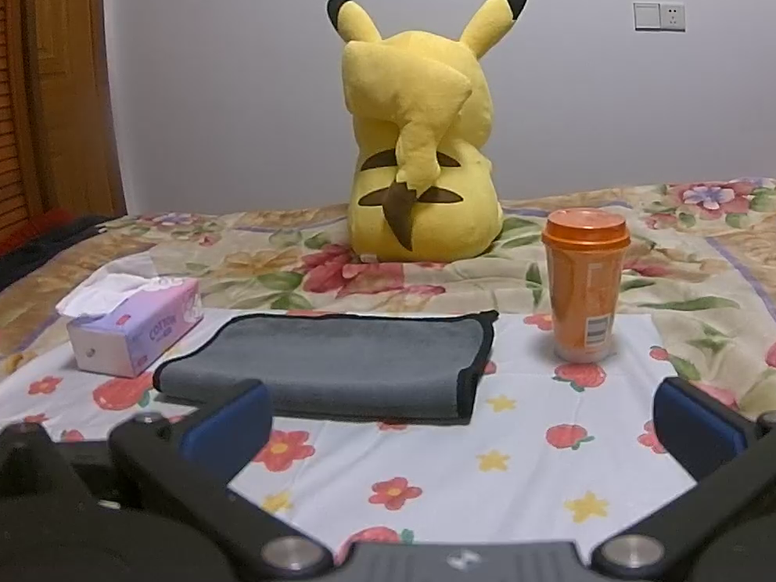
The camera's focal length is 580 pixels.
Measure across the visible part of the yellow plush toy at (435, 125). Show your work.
Actual span ≈ 36.0 cm
Opposite edges: (429, 33), (446, 261)
Span in pixels = √((446 − 429)² + (261 − 33)²) = 229 px
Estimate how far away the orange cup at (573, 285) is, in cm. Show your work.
Actual span ≈ 6.6 cm
Opposite edges: (549, 285), (619, 285)
Span in pixels = 619 − 549 = 70 px
Distance from the camera = focal length × actual span ÷ span in pixels = 580 × 6.6 ÷ 70 = 54.7 cm
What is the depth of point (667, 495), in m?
0.35
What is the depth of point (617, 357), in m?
0.55
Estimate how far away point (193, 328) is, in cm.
64.6
